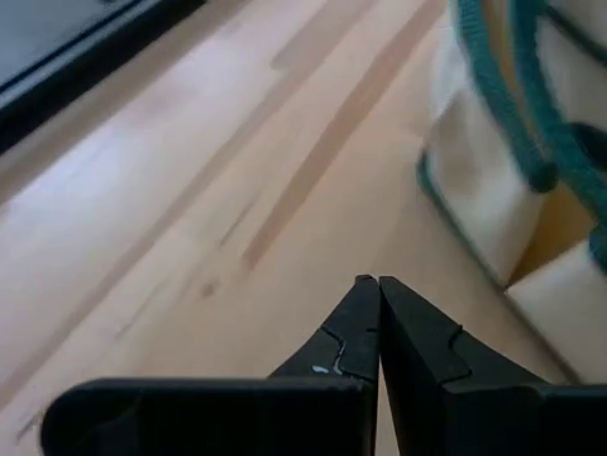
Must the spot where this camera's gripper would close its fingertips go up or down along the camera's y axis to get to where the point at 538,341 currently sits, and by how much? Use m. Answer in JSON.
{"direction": "down", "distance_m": 0.026}

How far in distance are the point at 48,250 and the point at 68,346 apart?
0.151 feet

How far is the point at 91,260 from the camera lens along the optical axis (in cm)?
18.0

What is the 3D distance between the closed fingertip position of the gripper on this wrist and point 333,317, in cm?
3.2

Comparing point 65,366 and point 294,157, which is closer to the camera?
point 65,366

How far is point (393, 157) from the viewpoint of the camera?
0.211 m

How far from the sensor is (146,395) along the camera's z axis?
0.036 meters

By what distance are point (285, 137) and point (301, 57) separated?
0.069 meters

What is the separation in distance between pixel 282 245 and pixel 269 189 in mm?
32

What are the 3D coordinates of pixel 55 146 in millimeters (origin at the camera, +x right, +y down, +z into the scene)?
(-123, -41, 214)

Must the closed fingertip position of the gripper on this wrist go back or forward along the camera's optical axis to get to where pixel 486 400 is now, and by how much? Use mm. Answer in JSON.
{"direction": "back", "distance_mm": 65}

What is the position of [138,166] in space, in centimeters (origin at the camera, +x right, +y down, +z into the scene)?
(-8.0, -3.0, 20.7)

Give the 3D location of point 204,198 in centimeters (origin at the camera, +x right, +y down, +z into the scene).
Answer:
(-4.6, -1.4, 19.7)

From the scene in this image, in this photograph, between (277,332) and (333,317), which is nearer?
(333,317)

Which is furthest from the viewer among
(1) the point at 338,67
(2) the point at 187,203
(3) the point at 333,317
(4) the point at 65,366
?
(1) the point at 338,67

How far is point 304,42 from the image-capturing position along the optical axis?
263 millimetres

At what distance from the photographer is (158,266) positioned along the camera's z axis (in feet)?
0.585

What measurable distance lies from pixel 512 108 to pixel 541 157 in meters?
0.019

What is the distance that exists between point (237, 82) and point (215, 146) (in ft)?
0.165

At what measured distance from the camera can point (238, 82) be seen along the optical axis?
0.241 meters

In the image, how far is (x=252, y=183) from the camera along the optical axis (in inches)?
7.95

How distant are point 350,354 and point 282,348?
9.9 cm

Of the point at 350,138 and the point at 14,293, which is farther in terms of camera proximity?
the point at 350,138

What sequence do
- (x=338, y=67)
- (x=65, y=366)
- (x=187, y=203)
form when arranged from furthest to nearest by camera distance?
(x=338, y=67) → (x=187, y=203) → (x=65, y=366)

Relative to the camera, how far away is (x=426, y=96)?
0.773ft

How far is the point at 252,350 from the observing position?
6.26 inches

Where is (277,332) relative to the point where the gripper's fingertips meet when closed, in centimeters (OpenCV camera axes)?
(-3.0, 2.1, 5.4)
